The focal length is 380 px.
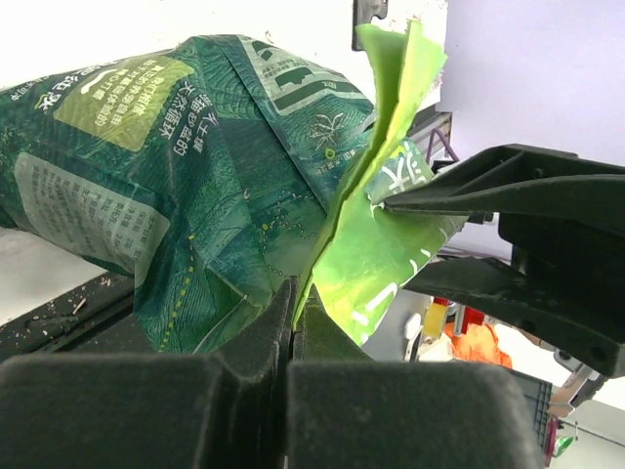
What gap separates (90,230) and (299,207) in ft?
0.29

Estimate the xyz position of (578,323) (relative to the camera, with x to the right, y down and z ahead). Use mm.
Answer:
(128, 41, 183)

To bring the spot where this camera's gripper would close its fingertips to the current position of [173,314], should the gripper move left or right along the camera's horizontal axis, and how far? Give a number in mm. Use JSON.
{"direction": "left", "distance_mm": 50}

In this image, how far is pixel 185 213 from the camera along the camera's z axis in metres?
0.15

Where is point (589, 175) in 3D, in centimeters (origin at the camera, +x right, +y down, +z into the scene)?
(11.9, -2.8, 16.4)

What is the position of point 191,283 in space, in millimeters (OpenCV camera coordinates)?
(-47, 17, 147)

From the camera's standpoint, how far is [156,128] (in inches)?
5.77

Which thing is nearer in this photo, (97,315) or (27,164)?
(27,164)

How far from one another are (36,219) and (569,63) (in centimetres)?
76.2

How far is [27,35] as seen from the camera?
0.18 metres

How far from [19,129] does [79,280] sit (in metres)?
0.10

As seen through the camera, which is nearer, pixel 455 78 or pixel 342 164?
pixel 342 164

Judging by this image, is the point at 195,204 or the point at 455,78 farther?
the point at 455,78

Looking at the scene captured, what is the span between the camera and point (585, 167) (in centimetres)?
17.8

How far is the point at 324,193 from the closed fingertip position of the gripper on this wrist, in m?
0.05

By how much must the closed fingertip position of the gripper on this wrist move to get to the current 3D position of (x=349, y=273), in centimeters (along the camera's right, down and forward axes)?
(2.1, -0.4, 1.8)

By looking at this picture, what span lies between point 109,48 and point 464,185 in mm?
209

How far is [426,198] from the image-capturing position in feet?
0.67

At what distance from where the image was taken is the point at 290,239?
0.542ft

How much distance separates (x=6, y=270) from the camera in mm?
190

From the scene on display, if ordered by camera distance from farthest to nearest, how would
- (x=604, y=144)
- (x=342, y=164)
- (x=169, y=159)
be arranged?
(x=604, y=144) > (x=342, y=164) > (x=169, y=159)

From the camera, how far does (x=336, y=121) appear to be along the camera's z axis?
20.5 cm

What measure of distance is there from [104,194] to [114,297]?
12.3cm

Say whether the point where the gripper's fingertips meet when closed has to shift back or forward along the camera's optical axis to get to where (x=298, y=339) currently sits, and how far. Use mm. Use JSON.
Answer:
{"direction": "back", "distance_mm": 60}

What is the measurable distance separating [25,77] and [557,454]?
291.2 cm

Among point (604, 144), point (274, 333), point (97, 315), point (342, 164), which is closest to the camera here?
point (274, 333)

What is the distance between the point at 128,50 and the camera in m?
0.22
